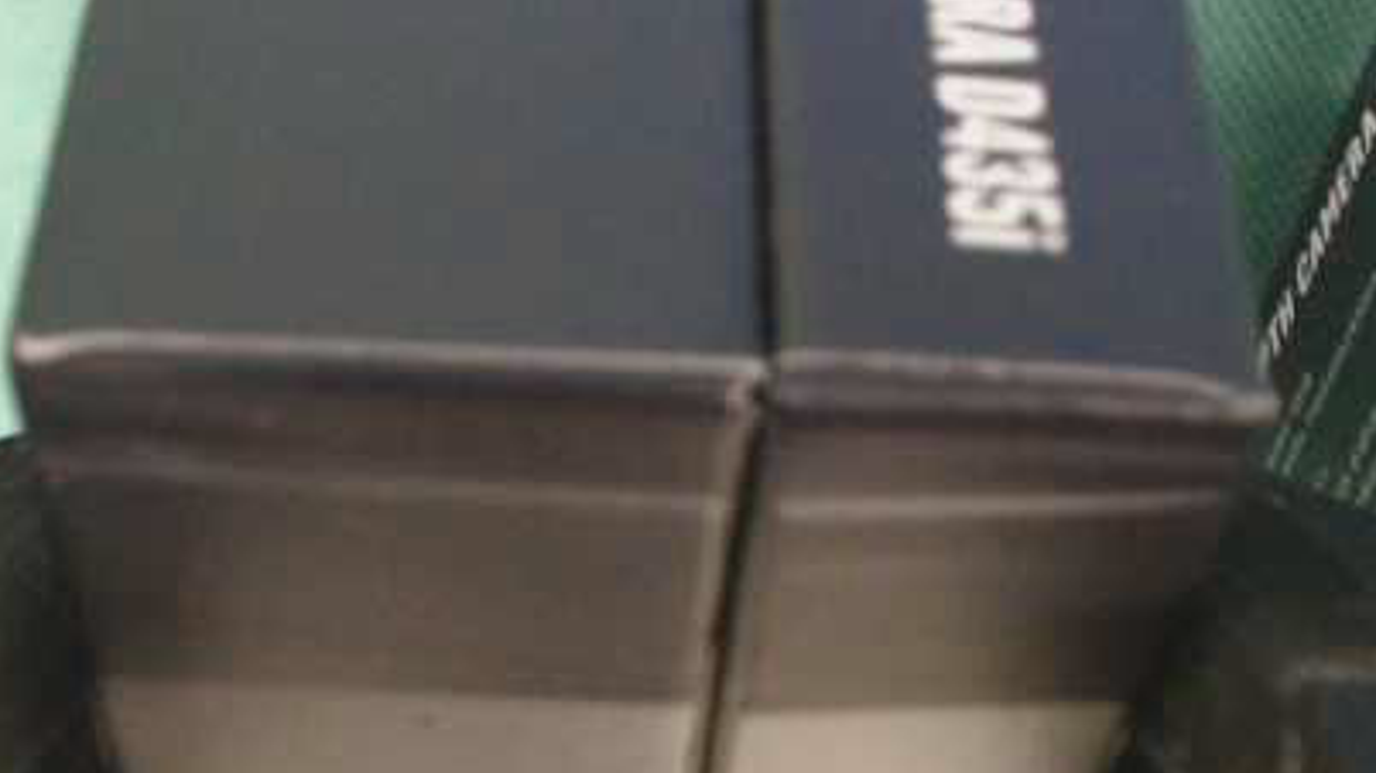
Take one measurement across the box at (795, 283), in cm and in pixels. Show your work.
Actual span ≈ 5.1 cm
Endpoints: (29, 283), (1244, 283)
Apparent span = 1244 - 29 = 1215 px
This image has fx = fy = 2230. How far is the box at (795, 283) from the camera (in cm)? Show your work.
Distance from the camera = focal length × actual span / apparent span = 2230 × 5.1 / 1215 = 9.4 cm
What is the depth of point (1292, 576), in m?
0.107
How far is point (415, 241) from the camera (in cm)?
9.3
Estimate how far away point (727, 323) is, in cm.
9.2
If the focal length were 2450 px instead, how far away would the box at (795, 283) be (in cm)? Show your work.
Distance from the camera = focal length × actual span / apparent span = 2450 × 5.1 / 1215 = 10.3 cm
